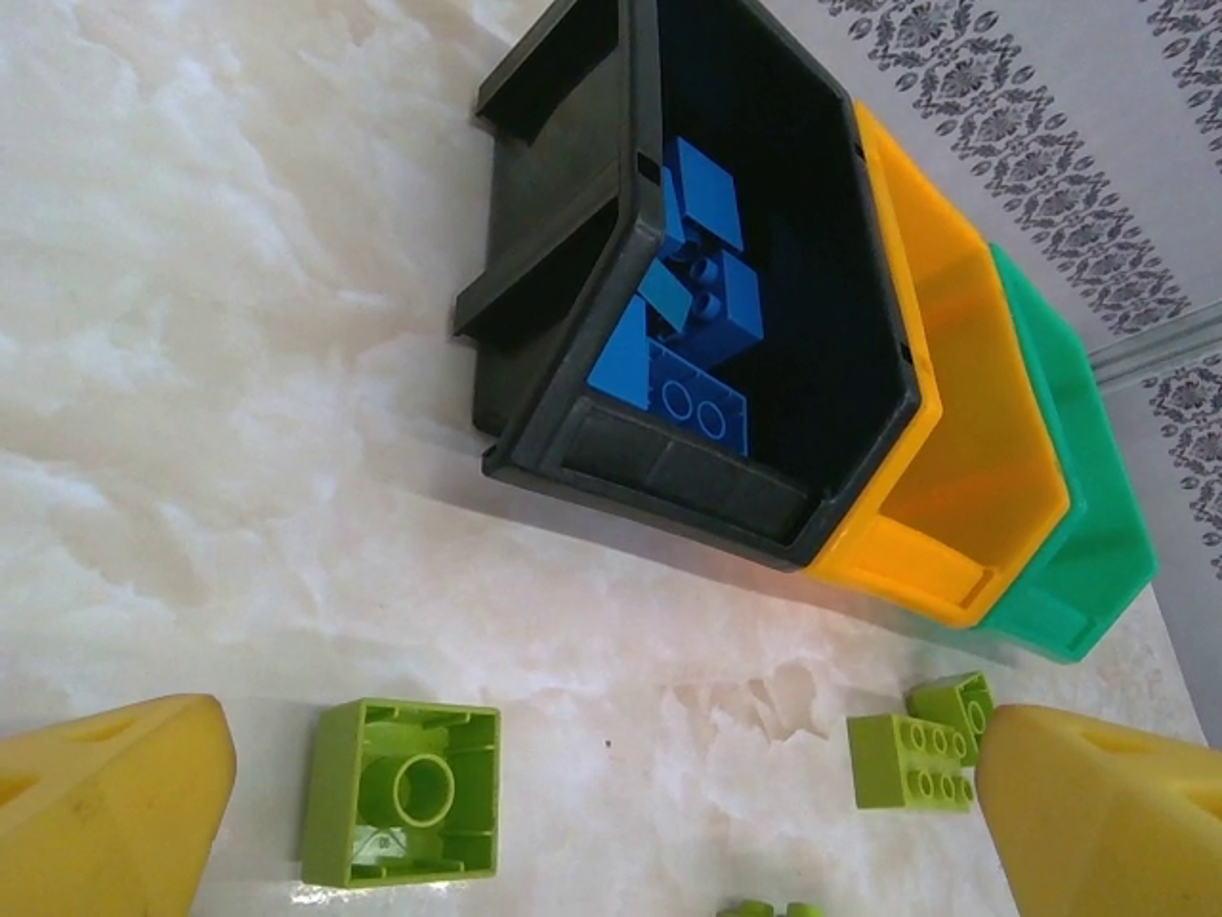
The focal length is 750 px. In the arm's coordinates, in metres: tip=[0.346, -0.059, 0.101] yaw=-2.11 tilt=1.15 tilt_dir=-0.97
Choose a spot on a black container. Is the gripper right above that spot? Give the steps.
Black container: pixel (575, 249)
Going straight down, the gripper lands at: (350, 786)
Gap right in the image ~ 0.016 m
Gap up in the image ~ 0.114 m
Image right, in the arm's axes = (cos(yaw), sin(yaw)) = (cos(-2.11), sin(-2.11)) = (-0.513, -0.858)
Image up, in the arm's axes = (-sin(yaw), cos(yaw)) = (0.858, -0.513)
Move = gap right * image right + gap up * image up = 0.016 * (-0.513, -0.858) + 0.114 * (0.858, -0.513) = (0.090, -0.072) m
Goal = tip + move = (0.346, -0.059) + (0.090, -0.072) = (0.436, -0.131) m
Distance to move = sqrt(0.090**2 + (-0.072)**2) = 0.115 m
Lined up (within 0.02 m)? 0.115 >= 0.02, so no
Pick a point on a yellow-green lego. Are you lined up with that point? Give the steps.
Yellow-green lego: pixel (905, 759)
Going straight down, the gripper lands at: (350, 786)
Gap right in the image ~ 0.207 m
Gap up in the image ~ 0.026 m
Image right, in the arm's axes = (cos(yaw), sin(yaw)) = (cos(-2.11), sin(-2.11)) = (-0.513, -0.858)
Image up, in the arm's axes = (-sin(yaw), cos(yaw)) = (0.858, -0.513)
Move = gap right * image right + gap up * image up = 0.207 * (-0.513, -0.858) + 0.026 * (0.858, -0.513) = (-0.084, -0.191) m
Goal = tip + move = (0.346, -0.059) + (-0.084, -0.191) = (0.262, -0.250) m
Distance to move = sqrt((-0.084)**2 + (-0.191)**2) = 0.209 m
Lined up (within 0.02 m)? 0.209 >= 0.02, so no
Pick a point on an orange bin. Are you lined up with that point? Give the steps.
Orange bin: pixel (965, 497)
Going straight down, the gripper lands at: (350, 786)
Gap right in the image ~ 0.243 m
Gap up in the image ~ 0.133 m
Image right, in the arm's axes = (cos(yaw), sin(yaw)) = (cos(-2.11), sin(-2.11)) = (-0.513, -0.858)
Image up, in the arm's axes = (-sin(yaw), cos(yaw)) = (0.858, -0.513)
Move = gap right * image right + gap up * image up = 0.243 * (-0.513, -0.858) + 0.133 * (0.858, -0.513) = (-0.011, -0.277) m
Goal = tip + move = (0.346, -0.059) + (-0.011, -0.277) = (0.335, -0.336) m
Distance to move = sqrt((-0.011)**2 + (-0.277)**2) = 0.277 m
Lined up (within 0.02 m)? 0.277 >= 0.02, so no
